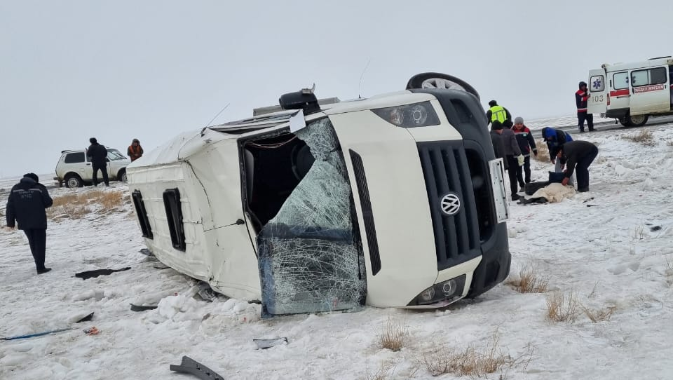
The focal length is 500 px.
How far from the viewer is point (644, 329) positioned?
2865mm

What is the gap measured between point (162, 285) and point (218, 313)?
6.22 ft

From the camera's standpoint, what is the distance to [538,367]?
2.59 meters

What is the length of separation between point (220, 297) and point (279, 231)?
1.45 meters

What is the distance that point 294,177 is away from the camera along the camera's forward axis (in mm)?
5219

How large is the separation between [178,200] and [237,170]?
44.9 inches

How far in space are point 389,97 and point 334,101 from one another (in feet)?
4.36

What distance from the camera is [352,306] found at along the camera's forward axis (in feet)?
12.4

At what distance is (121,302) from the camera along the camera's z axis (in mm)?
5406

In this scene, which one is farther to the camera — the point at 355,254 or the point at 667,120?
the point at 667,120

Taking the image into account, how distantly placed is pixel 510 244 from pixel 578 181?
11.3 feet

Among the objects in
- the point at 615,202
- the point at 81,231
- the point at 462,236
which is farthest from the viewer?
the point at 81,231

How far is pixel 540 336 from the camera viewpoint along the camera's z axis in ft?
9.77

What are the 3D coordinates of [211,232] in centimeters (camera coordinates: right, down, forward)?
(-111, 38, 444)

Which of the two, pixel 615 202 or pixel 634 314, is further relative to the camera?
pixel 615 202

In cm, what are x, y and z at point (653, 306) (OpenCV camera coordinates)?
(204, 75, 323)

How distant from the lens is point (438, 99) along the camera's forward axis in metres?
3.80

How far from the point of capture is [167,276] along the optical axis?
648 centimetres

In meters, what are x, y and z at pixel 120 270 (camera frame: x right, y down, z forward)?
(-3.12, 1.17, 7.26)

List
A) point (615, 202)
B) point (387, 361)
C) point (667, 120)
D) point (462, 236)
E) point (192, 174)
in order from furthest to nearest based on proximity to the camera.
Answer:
point (667, 120) → point (615, 202) → point (192, 174) → point (462, 236) → point (387, 361)

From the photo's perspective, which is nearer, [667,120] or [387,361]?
[387,361]

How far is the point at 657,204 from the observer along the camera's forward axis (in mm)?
6699

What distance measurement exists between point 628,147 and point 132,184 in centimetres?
1096
